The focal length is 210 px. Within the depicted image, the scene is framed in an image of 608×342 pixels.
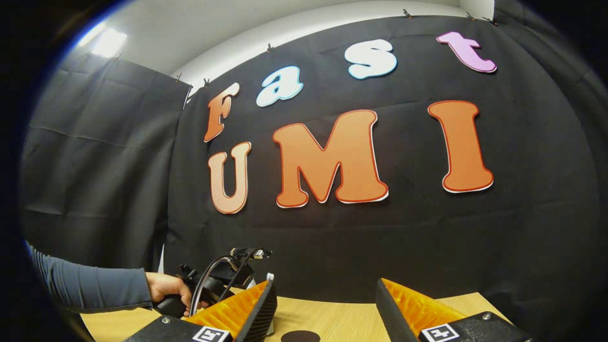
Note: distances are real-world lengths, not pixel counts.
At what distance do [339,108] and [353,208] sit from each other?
34.5cm

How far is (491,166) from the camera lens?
0.36 metres

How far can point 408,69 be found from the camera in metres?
0.52

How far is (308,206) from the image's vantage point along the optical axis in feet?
1.97

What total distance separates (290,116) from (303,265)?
0.56 m

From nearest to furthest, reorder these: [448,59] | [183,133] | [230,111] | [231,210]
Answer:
[448,59], [231,210], [230,111], [183,133]

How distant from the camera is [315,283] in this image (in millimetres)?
555

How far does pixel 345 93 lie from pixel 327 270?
0.62 metres

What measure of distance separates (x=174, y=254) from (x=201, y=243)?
0.676 ft

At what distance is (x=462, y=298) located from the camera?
0.34 metres

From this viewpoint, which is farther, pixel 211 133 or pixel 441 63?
pixel 211 133

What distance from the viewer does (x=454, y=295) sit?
13.94 inches

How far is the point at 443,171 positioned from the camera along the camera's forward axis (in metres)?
0.43

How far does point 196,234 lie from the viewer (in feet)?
2.82

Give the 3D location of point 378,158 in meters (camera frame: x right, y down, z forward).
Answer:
(0.191, -0.041, 0.517)

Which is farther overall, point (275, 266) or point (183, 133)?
point (183, 133)

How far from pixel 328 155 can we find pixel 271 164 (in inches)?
8.39

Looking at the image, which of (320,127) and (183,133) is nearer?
(320,127)

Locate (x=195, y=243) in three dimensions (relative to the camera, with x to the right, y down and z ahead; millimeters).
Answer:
(-535, 371, 849)

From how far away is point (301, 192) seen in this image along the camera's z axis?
2.027 feet

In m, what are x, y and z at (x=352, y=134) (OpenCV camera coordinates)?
(0.135, -0.119, 0.567)

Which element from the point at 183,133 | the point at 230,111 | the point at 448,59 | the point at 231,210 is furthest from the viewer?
the point at 183,133

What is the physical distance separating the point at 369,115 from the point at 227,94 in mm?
782
